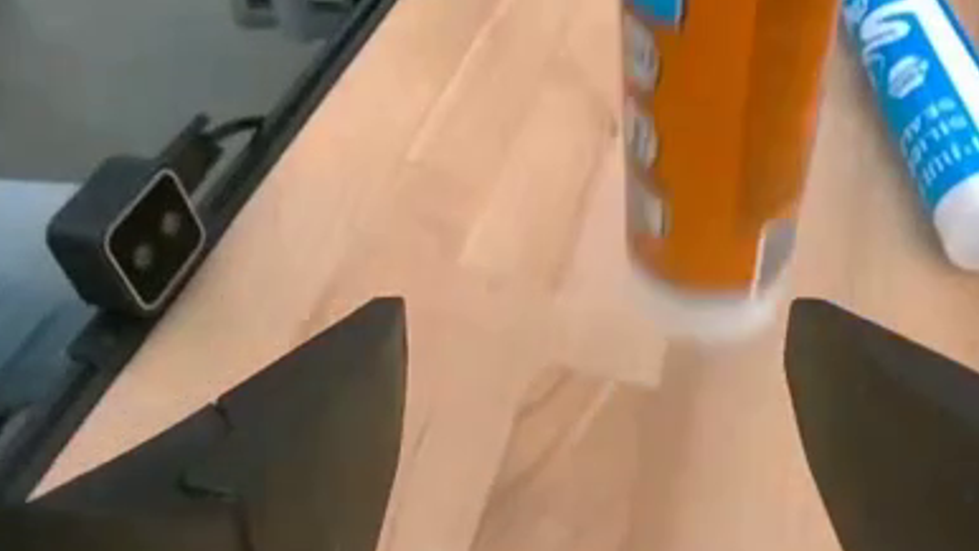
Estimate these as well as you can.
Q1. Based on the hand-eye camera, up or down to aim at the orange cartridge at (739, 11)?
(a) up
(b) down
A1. (a)

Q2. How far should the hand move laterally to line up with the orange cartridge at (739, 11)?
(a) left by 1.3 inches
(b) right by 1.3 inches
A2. (b)

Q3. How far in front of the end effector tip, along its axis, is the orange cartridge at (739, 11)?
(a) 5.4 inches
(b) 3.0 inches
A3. (b)

